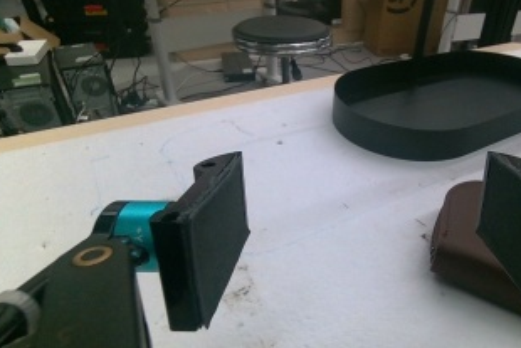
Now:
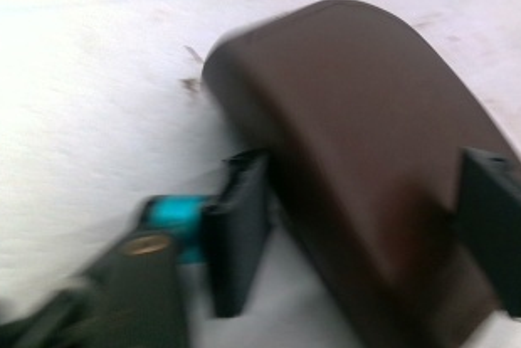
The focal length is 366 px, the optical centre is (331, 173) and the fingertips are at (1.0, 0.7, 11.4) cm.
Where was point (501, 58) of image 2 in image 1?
out of view
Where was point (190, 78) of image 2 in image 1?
[423, 233]
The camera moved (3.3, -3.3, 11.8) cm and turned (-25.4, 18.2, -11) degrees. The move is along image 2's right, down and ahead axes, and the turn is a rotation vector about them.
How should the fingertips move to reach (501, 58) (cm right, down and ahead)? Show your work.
Match in image 1: out of view, so can't triangulate
Estimated depth ~ 22.0 cm
Right of the camera = (x - centre x) * depth / focal length = (501 - 331) * 22.0 / 366 = 10.2 cm
Down from the camera = (y - centre y) * depth / focal length = (58 - 173) * 22.0 / 366 = -6.9 cm
From the fingertips = (right, down, depth) - fingertips = (10.2, -6.9, 22.0) - (1.0, 0.7, 11.4) = (9.2, -7.6, 10.6) cm
Would closing now pinch that exact spot? no
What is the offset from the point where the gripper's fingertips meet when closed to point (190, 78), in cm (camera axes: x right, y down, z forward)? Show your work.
Match in image 1: (423, 233)
Lens distortion: small
With the camera's turn undone = (423, 233) rotated by (25.4, -18.2, 11) degrees = (307, 73)
Parallax in x = 307 - 190 = 117 px
Pixels from centre = 307 - 331 = -24 px
Depth = (focal length * move right - pixels from centre * move ahead) / parallax = (366 * 3.3 - (-24) * 11.8) / 117 = (1207.8 - (-283.2)) / 117 = 1491 / 117 = 12.7 cm
Right of the camera = (x - centre x) * depth / focal length = (190 - 331) * 12.7 / 366 = -4.9 cm
Down from the camera = (y - centre y) * depth / focal length = (78 - 173) * 12.7 / 366 = -3.3 cm
From the fingertips = (right, down, depth) - fingertips = (-4.9, -3.3, 12.7) - (1.0, 0.7, 11.4) = (-5.9, -4.0, 1.3) cm
Would closing now pinch that exact spot? no
